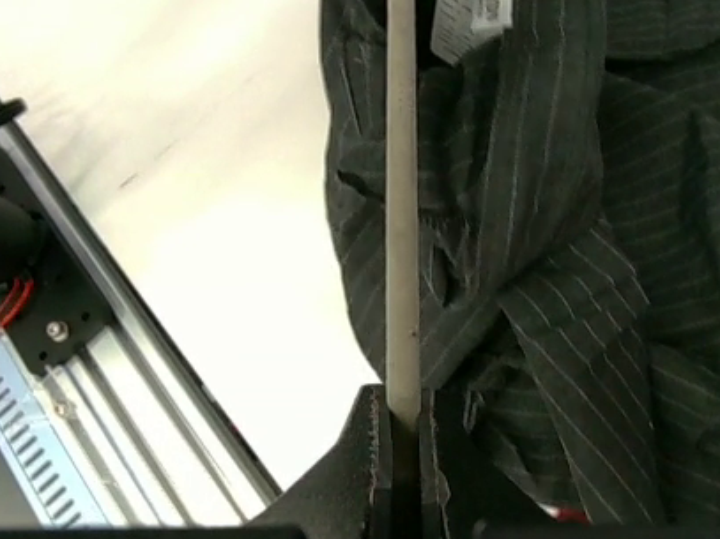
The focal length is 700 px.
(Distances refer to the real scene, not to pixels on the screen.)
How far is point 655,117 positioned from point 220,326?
0.295 m

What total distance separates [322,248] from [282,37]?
0.175 metres

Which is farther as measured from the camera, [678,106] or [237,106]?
[237,106]

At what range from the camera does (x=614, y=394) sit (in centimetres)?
27.8

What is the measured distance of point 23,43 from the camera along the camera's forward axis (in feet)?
2.020

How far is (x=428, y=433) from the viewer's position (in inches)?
4.34

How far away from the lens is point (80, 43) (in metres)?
0.594

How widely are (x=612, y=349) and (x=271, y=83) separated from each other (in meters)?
0.337

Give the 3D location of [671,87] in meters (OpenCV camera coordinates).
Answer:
(0.179, -0.105, 0.391)

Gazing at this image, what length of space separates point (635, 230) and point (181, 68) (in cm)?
36.4

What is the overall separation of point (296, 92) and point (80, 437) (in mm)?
280

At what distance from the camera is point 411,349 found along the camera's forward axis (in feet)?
0.425

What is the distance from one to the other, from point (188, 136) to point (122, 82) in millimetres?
86

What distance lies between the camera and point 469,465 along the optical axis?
9.7cm

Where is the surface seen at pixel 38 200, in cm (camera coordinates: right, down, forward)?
(-24.2, -5.1, 54.6)

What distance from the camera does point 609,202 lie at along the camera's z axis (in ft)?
1.237

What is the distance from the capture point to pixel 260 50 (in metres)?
0.531

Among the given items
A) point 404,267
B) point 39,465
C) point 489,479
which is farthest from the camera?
point 39,465

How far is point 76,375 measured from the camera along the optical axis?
48.7 centimetres

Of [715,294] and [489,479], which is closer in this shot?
[489,479]

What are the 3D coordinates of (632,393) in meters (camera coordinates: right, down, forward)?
(0.116, 0.053, 0.283)

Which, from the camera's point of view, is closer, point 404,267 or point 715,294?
point 404,267

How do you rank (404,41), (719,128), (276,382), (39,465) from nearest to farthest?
1. (404,41)
2. (719,128)
3. (276,382)
4. (39,465)
